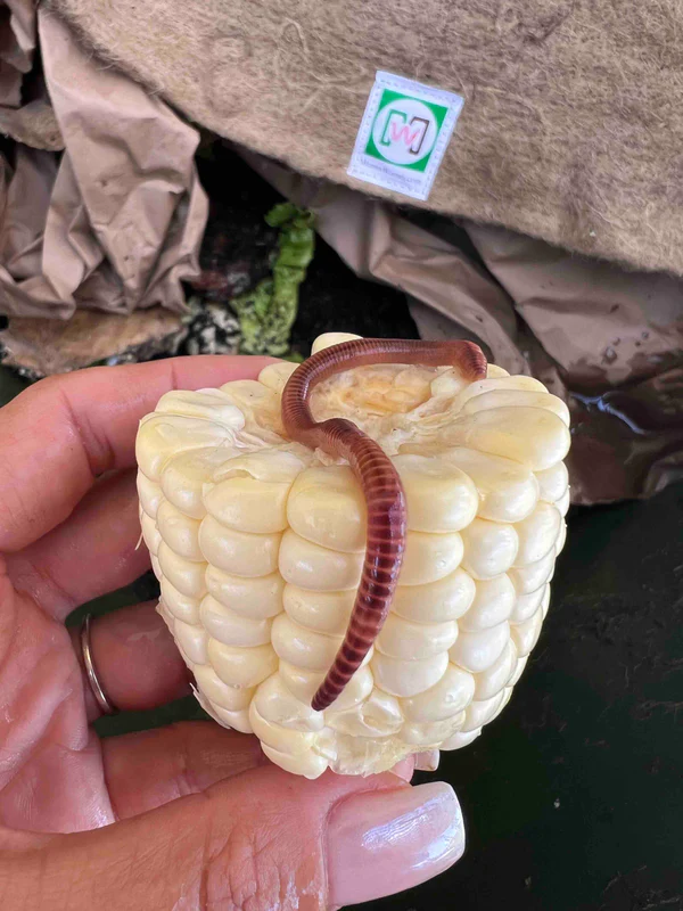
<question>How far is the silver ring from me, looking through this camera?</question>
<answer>From the viewpoint of this photo, the silver ring is 13.7 centimetres away.</answer>
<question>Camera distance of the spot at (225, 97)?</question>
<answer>From the lens, the spot at (225, 97) is about 16.0 centimetres away.</answer>
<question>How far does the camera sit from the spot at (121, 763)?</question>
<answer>The camera depth at the spot at (121, 763) is 13.2 centimetres.</answer>
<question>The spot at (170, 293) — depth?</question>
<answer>By my estimate, the spot at (170, 293) is 17.9 centimetres from the camera.</answer>
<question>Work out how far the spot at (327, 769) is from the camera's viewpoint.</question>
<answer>The depth of the spot at (327, 769) is 10.4 centimetres.</answer>
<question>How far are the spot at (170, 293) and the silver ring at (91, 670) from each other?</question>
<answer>The vector from the spot at (170, 293) to the silver ring at (91, 670) has a length of 7.6 centimetres.</answer>
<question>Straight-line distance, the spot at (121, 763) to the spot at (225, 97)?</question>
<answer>Measured point to point, the spot at (121, 763) and the spot at (225, 97) are 11.1 centimetres apart.</answer>
